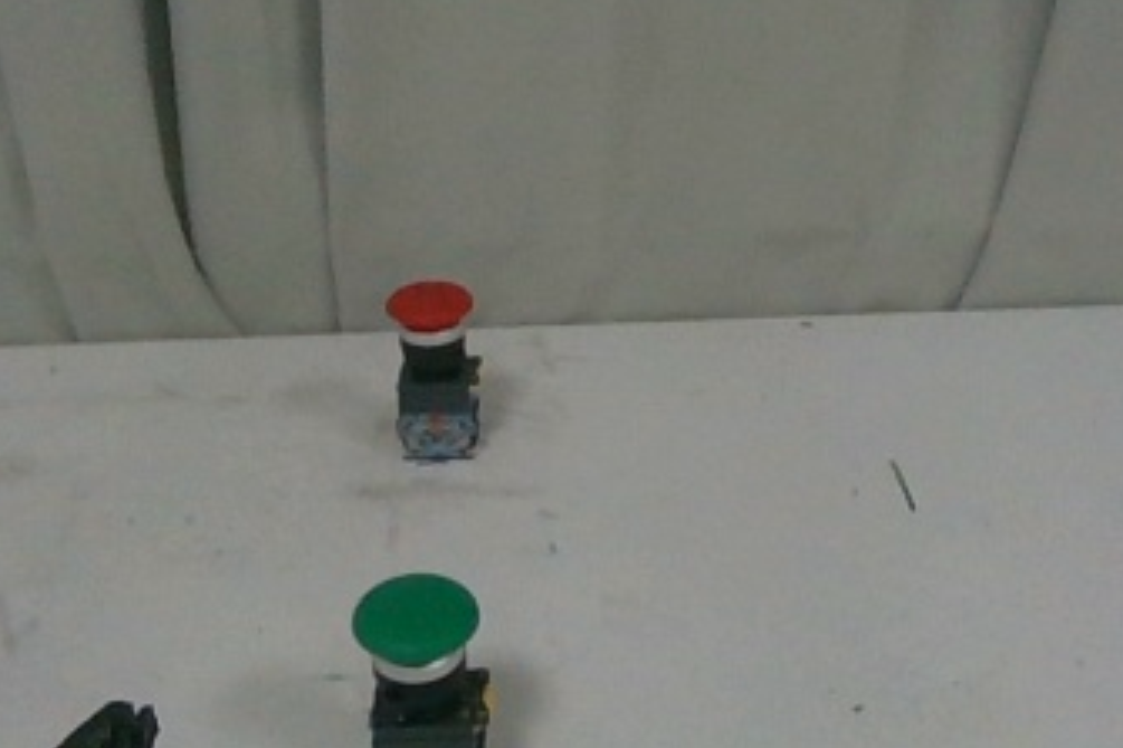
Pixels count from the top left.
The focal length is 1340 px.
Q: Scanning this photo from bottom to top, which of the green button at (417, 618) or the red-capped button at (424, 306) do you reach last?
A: The red-capped button
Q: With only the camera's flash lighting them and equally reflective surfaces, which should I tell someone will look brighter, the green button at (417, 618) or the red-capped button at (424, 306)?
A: The green button
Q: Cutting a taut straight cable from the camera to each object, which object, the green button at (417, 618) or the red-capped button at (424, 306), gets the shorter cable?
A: The green button
